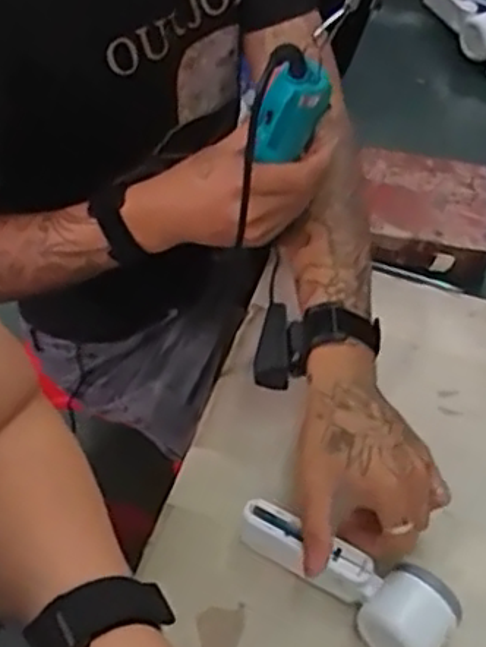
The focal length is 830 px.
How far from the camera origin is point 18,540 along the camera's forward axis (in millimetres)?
367

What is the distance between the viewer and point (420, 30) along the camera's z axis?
1058 millimetres

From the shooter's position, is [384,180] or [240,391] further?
[384,180]

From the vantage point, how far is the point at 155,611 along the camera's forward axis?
36.3 centimetres

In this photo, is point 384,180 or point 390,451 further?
point 384,180

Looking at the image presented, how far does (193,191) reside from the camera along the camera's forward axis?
0.623 meters

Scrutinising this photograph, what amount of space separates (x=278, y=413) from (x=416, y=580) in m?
0.181

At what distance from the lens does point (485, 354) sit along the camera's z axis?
76.2 cm

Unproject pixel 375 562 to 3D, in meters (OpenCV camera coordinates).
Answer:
(0.096, 0.172, 0.603)

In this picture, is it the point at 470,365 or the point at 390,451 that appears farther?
the point at 470,365

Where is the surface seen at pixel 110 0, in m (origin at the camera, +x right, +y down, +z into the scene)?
(-0.104, -0.254, 0.639)

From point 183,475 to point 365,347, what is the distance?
0.604 feet

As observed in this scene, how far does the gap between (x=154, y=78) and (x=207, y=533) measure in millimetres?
373

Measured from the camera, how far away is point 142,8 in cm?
65.0

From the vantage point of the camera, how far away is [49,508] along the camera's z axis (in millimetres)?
386

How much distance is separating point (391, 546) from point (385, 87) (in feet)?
2.098

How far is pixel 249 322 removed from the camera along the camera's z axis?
0.771m

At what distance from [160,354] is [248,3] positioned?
1.285ft

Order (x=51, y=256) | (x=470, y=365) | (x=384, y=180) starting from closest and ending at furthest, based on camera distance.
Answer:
1. (x=51, y=256)
2. (x=470, y=365)
3. (x=384, y=180)

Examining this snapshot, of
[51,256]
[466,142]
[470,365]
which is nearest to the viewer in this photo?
[51,256]

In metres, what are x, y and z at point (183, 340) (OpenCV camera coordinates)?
(-0.065, 0.018, 0.921)

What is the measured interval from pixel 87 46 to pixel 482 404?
0.453 metres

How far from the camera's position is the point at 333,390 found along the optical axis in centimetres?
61.5
